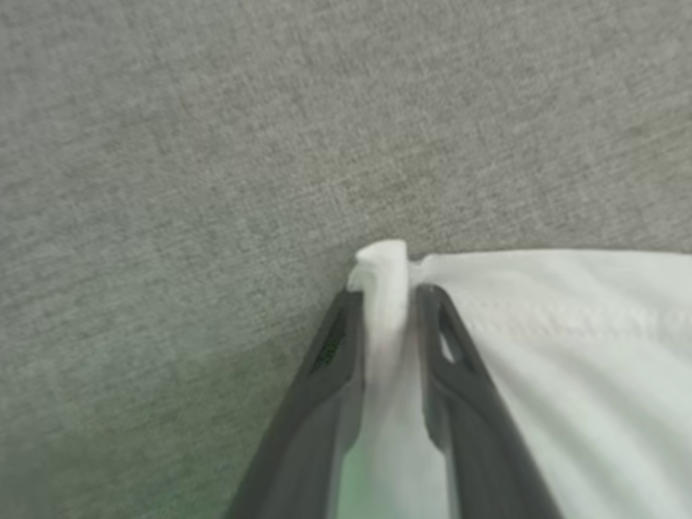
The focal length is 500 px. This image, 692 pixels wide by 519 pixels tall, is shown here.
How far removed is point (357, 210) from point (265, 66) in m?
0.027

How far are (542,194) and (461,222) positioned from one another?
0.56 inches

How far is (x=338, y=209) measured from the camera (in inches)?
3.08

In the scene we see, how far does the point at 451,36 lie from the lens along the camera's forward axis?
79mm

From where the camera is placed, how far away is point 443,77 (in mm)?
79

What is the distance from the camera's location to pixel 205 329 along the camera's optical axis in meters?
0.078

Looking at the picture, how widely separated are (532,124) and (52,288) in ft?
0.262

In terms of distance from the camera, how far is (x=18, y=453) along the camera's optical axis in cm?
7.7

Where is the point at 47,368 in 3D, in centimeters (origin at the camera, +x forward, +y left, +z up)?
(7.7, 4.6, -1.7)

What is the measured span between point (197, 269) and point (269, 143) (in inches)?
0.89

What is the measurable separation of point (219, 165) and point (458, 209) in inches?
1.51

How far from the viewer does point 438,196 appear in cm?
7.9

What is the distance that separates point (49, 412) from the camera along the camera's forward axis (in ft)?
0.252

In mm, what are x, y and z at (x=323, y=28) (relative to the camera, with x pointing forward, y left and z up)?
(78, 4, 36)

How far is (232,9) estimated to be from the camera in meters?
0.078

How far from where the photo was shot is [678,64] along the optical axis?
3.18 inches

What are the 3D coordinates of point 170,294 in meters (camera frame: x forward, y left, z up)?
(0.077, 0.027, -0.005)

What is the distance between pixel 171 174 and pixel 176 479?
48 mm
